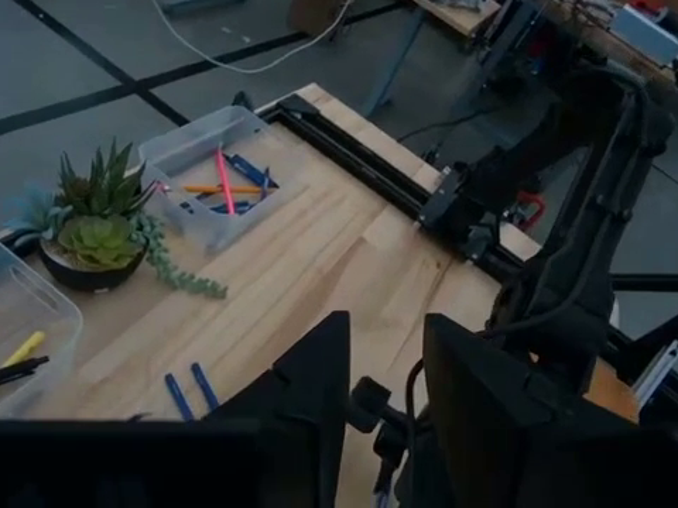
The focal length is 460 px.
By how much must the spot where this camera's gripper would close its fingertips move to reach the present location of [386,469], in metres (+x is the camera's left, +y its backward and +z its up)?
(-0.033, -0.330, -0.189)

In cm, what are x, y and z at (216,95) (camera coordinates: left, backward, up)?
(61.3, -231.8, 80.0)

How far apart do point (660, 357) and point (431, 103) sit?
9.083 ft

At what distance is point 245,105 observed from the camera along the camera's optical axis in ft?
2.44

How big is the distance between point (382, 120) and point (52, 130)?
1709mm

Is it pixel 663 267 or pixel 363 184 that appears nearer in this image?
pixel 363 184

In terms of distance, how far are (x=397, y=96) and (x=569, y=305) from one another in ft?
9.56

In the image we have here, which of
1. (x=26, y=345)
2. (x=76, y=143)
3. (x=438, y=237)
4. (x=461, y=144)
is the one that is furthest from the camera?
(x=461, y=144)

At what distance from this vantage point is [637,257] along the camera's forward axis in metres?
2.97

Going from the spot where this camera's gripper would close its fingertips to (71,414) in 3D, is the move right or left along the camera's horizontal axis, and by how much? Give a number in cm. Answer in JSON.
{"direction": "left", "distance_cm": 24.9}

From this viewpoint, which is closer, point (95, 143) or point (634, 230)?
point (95, 143)

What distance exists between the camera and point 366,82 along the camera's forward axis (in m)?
3.06

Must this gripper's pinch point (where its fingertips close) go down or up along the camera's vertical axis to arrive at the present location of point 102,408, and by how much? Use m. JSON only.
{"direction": "down", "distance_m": 0.121}

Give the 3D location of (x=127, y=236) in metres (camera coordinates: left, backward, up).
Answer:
(0.210, -0.459, 0.018)

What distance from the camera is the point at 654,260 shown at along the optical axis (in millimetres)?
3045

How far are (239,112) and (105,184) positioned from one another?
281 millimetres

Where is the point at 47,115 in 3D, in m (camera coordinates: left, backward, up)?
(1.132, -1.794, 0.541)

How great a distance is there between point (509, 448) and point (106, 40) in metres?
2.69

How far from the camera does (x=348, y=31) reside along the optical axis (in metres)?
3.46

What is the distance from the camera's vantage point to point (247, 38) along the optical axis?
281.4 centimetres

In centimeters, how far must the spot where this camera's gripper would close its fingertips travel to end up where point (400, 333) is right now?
52.1

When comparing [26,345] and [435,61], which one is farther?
[435,61]

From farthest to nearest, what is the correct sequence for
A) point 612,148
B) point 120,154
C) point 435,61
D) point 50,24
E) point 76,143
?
point 435,61 → point 50,24 → point 76,143 → point 120,154 → point 612,148

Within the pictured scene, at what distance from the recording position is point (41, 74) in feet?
6.29

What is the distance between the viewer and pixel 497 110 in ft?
10.65

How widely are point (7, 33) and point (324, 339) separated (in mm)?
2558

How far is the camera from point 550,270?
0.34m
